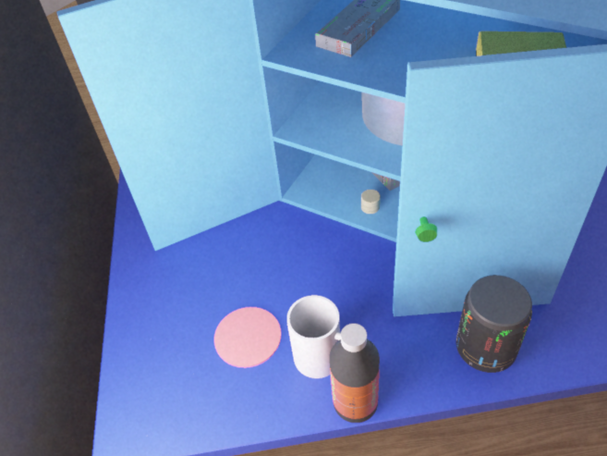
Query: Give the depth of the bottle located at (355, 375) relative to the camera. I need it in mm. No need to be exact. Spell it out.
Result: Seven hundred twenty-one millimetres
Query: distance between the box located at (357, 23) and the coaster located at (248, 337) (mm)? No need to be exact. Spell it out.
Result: Four hundred ninety-four millimetres
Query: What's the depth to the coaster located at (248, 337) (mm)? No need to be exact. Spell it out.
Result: Nine hundred thirteen millimetres
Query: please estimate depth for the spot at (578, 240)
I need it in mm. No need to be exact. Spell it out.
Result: Nine hundred eighty-nine millimetres
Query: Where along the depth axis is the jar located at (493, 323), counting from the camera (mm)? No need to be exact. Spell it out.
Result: Seven hundred sixty-one millimetres
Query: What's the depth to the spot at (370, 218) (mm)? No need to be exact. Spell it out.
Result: One thousand forty-two millimetres
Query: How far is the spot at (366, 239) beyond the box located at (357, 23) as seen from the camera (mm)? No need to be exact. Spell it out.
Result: One hundred fifty-one millimetres
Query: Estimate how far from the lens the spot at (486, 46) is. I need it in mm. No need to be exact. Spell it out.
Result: Seven hundred eighty-nine millimetres
